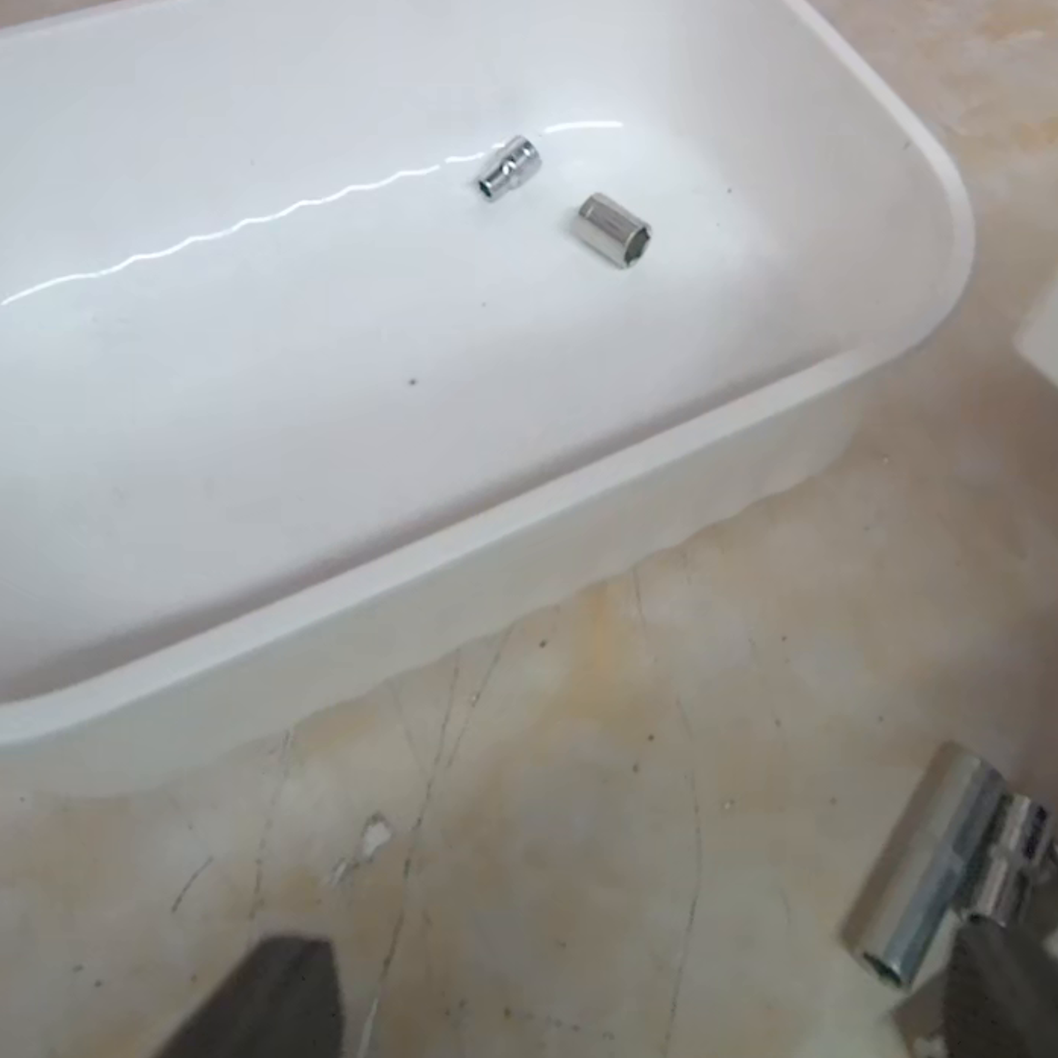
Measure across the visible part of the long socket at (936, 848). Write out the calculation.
Actual span ~ 4.7 cm
Edges: (873, 971), (982, 761)
Apparent span = sqrt((982 - 873)**2 + (971 - 761)**2) = 237 px
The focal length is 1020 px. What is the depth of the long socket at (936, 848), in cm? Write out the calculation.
Distance = focal length * actual span / apparent span = 1020 * 4.7 / 237 = 20.2 cm
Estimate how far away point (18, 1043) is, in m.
0.183
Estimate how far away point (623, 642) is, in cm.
23.5
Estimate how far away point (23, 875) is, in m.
0.198
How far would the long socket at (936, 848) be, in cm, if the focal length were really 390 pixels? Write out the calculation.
Distance = focal length * actual span / apparent span = 390 * 4.7 / 237 = 7.7 cm
